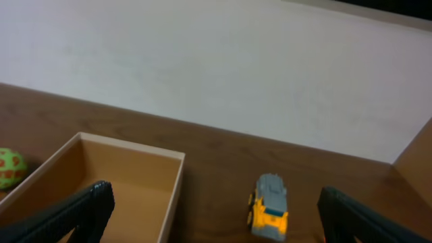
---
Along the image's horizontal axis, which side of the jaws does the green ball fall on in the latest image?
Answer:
left
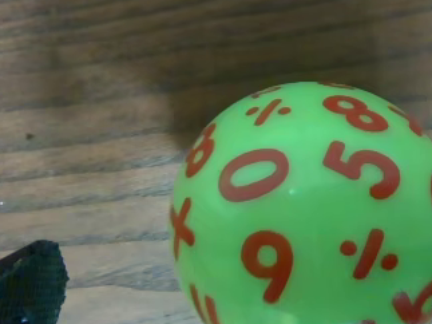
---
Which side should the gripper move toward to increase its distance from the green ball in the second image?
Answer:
left
